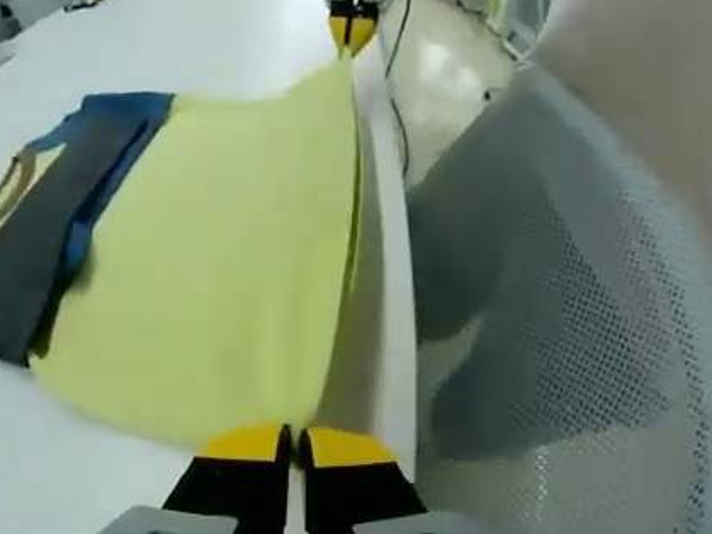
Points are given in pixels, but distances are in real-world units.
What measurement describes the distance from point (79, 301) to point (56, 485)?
141 millimetres

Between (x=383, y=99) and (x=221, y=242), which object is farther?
(x=383, y=99)

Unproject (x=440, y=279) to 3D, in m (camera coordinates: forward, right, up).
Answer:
(0.275, 0.066, -0.010)

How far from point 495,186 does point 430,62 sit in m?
2.96

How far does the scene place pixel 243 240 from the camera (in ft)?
0.89

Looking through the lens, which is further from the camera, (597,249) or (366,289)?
(366,289)

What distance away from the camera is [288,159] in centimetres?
32.4

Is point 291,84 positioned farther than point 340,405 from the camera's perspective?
Yes

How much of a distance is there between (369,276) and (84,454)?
0.24 meters

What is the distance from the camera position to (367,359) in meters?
0.24

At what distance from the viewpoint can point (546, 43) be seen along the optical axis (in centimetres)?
20.4

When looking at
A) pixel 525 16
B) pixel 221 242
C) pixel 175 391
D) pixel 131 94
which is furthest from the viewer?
pixel 525 16

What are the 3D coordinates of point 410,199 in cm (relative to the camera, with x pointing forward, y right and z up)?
(34.2, 5.3, 6.4)

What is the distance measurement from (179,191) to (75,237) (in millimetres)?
103

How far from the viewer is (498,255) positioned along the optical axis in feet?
0.76

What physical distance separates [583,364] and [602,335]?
0.058ft

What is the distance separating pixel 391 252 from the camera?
0.29 meters

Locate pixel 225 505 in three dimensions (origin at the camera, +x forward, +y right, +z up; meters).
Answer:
(0.061, -0.026, -0.051)

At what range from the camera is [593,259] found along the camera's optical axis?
17.0 centimetres

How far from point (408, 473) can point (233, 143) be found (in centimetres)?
33.0

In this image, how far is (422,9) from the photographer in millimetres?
3750

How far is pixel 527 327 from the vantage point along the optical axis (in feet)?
0.64

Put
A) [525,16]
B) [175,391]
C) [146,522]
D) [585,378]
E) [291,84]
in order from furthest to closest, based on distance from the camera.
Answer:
[525,16]
[291,84]
[175,391]
[585,378]
[146,522]
